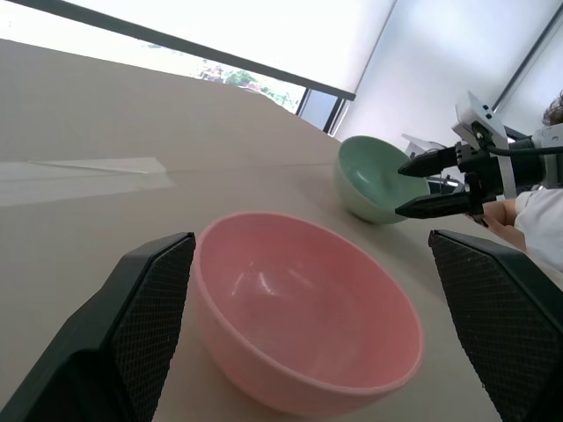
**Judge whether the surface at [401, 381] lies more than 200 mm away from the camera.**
No.

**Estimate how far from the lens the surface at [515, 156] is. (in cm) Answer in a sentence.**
In this image, the depth of the surface at [515, 156] is roughly 33.2 cm.

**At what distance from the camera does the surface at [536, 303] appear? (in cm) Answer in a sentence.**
From the lens, the surface at [536, 303] is about 6.2 cm away.

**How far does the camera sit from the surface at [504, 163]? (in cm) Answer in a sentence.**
The z-distance from the camera to the surface at [504, 163] is 33.1 cm.

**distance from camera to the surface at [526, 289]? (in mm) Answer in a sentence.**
The camera is separated from the surface at [526, 289] by 65 mm.

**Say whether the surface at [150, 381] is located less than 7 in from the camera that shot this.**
Yes.

